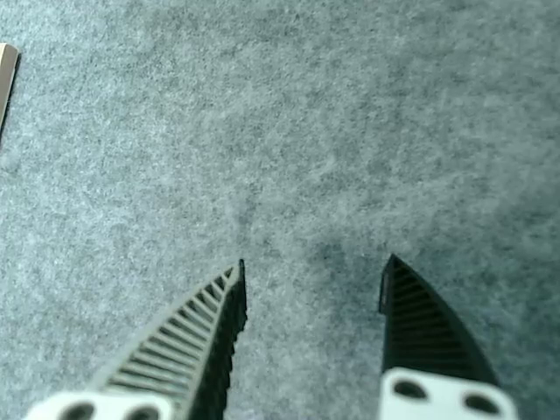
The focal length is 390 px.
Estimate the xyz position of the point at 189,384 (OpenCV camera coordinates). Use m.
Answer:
(-0.017, 0.033, 0.075)

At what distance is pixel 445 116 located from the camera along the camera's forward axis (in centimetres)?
13.7

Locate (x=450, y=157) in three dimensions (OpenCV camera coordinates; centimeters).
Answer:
(5.8, -1.8, 13.5)

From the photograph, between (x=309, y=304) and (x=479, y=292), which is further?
(x=309, y=304)

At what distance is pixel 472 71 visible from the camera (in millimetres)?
136

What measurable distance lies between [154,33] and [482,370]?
0.659 feet

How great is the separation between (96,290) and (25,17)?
18.0 cm

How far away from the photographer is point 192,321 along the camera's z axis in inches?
3.75

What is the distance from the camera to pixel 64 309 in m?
0.200

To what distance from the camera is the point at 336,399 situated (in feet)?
0.457

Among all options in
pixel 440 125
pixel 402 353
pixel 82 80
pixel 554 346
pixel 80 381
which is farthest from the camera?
pixel 82 80

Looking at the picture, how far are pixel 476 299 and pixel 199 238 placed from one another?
0.109 m

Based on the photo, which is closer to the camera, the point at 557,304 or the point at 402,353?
the point at 402,353

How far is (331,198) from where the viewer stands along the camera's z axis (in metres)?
0.150

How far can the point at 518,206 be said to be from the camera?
0.125 meters

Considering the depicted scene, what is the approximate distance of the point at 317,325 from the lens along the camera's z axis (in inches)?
5.73

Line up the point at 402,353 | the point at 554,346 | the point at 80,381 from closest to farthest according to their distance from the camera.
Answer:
the point at 402,353 → the point at 554,346 → the point at 80,381

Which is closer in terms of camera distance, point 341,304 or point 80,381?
point 341,304

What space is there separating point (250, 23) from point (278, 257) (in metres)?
0.105

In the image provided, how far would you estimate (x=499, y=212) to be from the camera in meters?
0.127

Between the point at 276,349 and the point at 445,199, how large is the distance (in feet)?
0.270

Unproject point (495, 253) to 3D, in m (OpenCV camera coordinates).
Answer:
(0.068, 0.013, 0.125)

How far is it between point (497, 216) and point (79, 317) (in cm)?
18.9
